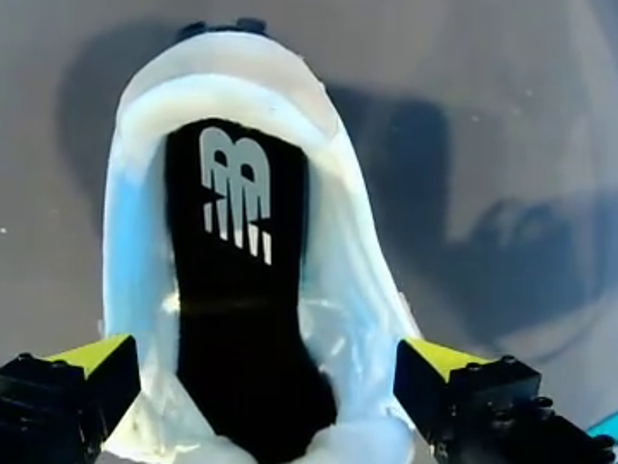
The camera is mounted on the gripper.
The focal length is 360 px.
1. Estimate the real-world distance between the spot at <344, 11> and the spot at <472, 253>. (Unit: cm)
16.7
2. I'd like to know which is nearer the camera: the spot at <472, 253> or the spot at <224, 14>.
spot at <224, 14>
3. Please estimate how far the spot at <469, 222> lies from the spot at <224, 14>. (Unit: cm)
18.9
